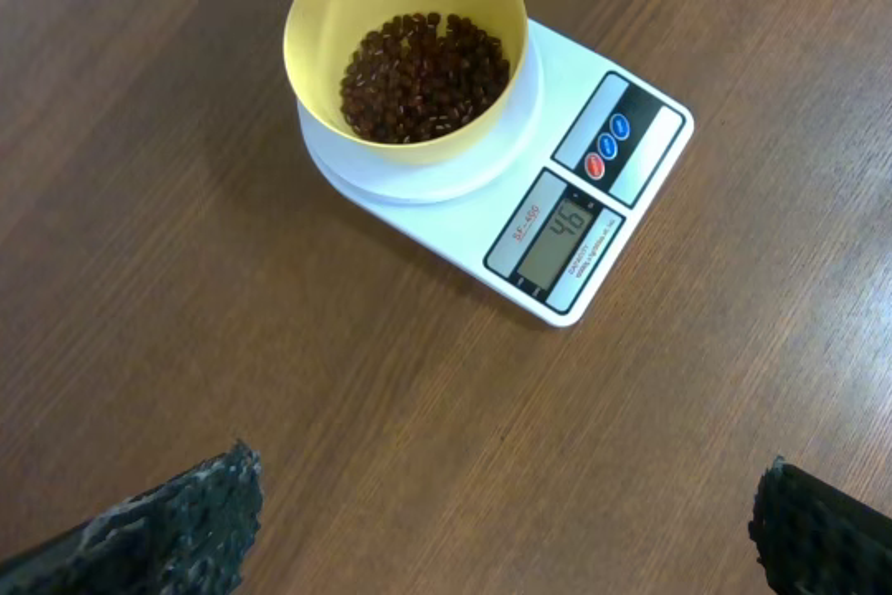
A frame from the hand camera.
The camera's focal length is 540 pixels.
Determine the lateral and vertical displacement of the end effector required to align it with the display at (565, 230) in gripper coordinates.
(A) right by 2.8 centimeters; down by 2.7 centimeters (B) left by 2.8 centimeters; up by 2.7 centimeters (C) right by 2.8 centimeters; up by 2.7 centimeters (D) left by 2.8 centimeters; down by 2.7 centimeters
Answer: A
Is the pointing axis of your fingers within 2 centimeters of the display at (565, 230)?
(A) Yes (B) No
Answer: B
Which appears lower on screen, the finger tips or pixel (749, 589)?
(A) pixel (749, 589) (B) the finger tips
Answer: A
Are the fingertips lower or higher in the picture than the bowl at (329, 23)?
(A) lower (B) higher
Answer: A
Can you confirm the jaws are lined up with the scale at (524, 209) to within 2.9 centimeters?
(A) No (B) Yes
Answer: B
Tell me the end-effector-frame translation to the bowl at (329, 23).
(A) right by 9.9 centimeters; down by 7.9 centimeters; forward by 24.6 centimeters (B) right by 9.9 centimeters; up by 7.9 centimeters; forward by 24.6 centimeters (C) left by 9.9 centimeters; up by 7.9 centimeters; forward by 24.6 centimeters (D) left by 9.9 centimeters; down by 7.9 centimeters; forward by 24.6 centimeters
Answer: C
